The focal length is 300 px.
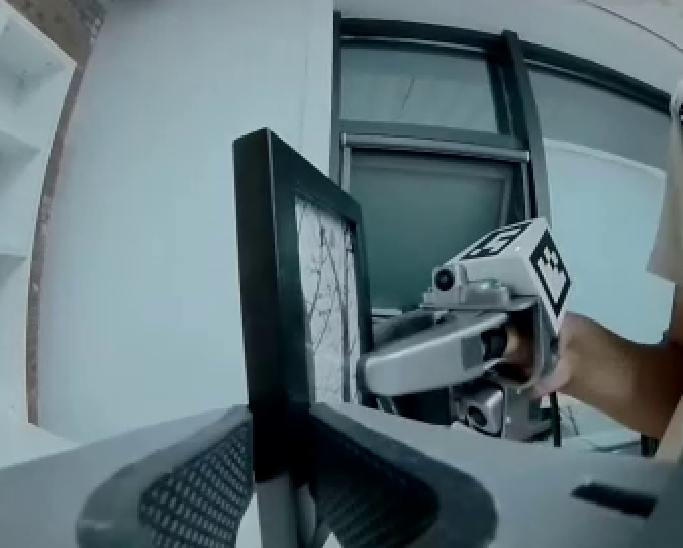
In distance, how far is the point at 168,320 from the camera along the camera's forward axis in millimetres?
930

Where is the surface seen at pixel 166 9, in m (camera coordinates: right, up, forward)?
(-0.766, 1.275, 0.986)

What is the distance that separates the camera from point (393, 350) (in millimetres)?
168

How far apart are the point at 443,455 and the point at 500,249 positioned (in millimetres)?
203

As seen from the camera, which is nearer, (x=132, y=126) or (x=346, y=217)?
(x=346, y=217)

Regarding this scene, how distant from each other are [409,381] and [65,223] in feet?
4.602

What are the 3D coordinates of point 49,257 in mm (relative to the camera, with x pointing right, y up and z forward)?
(-1201, 53, 905)

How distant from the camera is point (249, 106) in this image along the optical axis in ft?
3.223

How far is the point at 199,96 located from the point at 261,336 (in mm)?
1235

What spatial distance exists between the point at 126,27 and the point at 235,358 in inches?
64.52

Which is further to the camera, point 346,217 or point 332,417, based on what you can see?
point 346,217

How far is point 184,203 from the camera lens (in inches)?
37.56

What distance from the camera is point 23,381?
1.861 feet

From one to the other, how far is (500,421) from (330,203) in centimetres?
20.6

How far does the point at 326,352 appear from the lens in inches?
5.01

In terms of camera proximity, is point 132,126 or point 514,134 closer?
point 132,126

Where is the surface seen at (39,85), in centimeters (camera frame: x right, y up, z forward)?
(-96.5, 63.1, 58.4)

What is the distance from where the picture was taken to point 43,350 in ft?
2.889

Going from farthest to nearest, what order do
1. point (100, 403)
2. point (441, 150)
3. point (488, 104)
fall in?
point (488, 104)
point (441, 150)
point (100, 403)

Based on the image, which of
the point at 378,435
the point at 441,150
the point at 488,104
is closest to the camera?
the point at 378,435

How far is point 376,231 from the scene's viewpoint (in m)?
1.305

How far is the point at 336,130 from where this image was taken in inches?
48.60

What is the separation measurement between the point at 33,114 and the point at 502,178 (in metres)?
1.869
